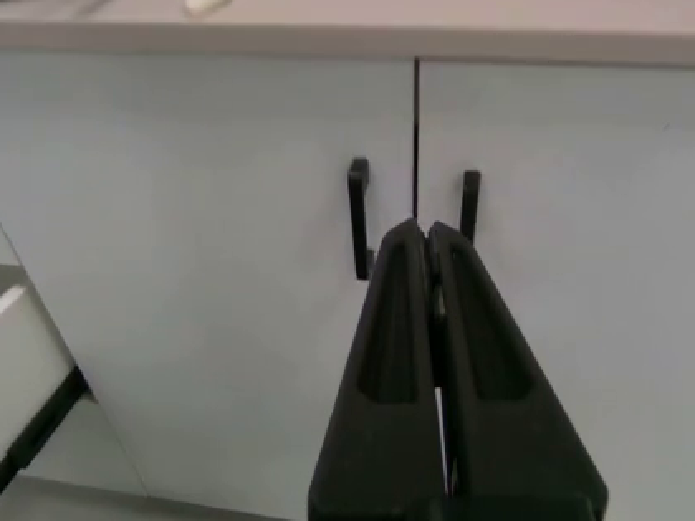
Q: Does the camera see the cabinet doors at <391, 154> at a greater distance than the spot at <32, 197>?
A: No.
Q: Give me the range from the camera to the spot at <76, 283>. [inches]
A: 21.9in.
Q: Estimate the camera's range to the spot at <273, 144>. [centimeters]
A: 40.7cm.
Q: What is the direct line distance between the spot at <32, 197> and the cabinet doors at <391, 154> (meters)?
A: 0.329m.
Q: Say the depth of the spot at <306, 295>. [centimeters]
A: 49.9cm.
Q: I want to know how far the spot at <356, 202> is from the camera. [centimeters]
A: 39.5cm.
